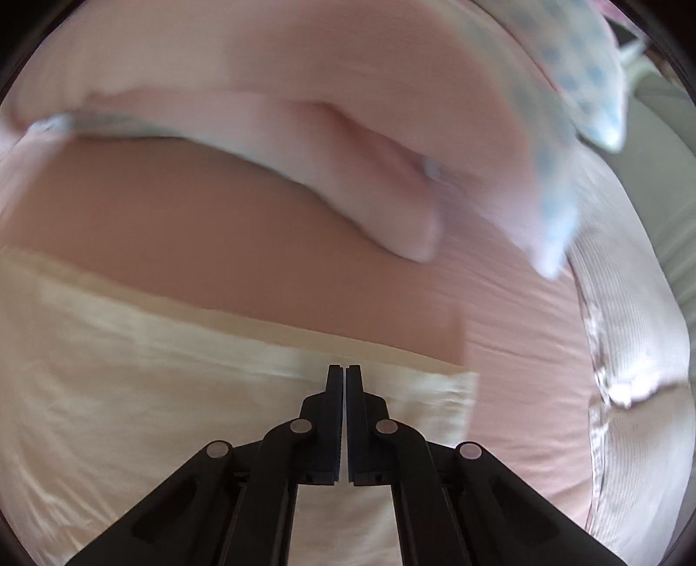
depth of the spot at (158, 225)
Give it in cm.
12.5 cm
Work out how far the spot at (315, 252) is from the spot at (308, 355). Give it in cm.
5.6 cm
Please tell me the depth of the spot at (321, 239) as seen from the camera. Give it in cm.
14.8 cm
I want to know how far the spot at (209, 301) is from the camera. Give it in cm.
11.8 cm
